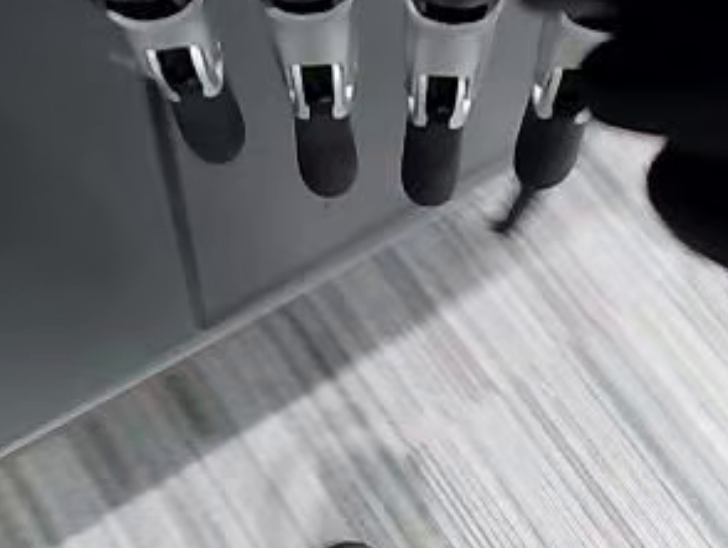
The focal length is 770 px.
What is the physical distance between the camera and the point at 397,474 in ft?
2.13

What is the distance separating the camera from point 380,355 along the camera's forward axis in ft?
2.28

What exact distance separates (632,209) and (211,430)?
0.47 meters

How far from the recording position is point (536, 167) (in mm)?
169

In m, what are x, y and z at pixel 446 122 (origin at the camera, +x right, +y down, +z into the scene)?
(0.018, -0.031, 0.162)

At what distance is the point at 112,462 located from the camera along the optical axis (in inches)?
24.90

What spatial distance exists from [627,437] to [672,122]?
0.67 meters

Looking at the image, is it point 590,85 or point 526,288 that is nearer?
point 590,85

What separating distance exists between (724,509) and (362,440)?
325mm

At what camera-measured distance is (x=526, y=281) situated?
2.441 feet

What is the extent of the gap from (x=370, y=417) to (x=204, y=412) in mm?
140

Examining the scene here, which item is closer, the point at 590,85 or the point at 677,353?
the point at 590,85

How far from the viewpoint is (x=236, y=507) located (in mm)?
626

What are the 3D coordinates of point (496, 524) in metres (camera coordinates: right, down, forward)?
(0.113, 0.211, 0.637)

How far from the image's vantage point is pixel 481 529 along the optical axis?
24.92 inches

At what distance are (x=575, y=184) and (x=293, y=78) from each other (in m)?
0.69

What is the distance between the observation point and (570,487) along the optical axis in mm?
657

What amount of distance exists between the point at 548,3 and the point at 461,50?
6.6 cm

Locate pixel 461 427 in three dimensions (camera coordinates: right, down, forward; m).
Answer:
(0.088, 0.136, 0.672)

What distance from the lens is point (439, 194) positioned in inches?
6.95
